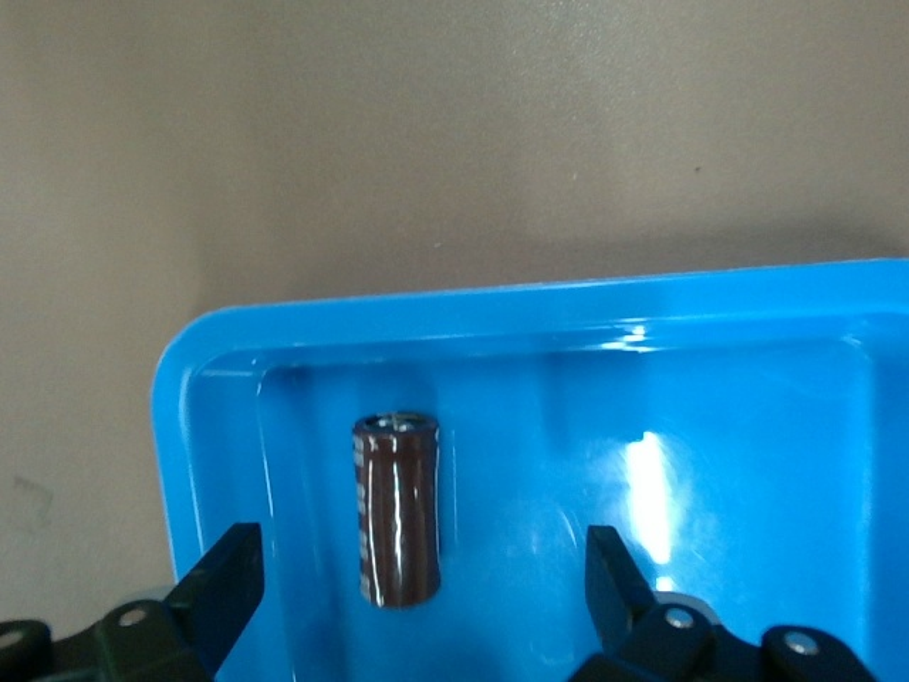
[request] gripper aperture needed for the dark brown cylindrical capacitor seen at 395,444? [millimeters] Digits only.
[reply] 26
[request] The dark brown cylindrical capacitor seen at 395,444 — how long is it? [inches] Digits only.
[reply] 2.6
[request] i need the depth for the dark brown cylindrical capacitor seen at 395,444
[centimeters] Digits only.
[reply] 17.9
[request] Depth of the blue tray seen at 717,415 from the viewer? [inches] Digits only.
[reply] 7.3
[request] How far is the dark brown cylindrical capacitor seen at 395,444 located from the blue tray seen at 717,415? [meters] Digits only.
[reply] 0.109
